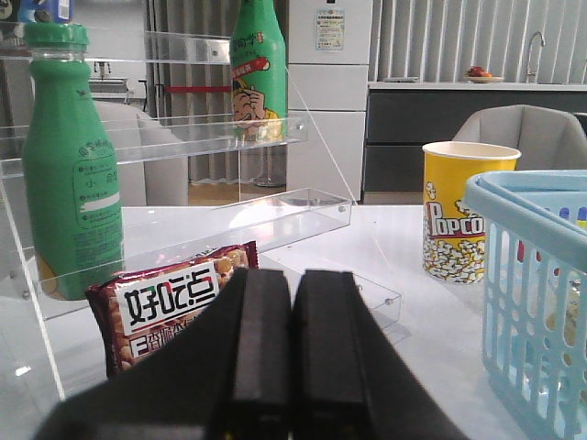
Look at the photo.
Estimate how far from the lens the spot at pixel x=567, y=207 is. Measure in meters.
0.43 m.

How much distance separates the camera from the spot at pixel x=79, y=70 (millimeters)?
326 mm.

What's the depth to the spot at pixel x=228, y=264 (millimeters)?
382 mm.

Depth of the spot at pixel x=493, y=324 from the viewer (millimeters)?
394 mm.

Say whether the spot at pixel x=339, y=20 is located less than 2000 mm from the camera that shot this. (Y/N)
N.

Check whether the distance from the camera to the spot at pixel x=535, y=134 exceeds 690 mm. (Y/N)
Y.

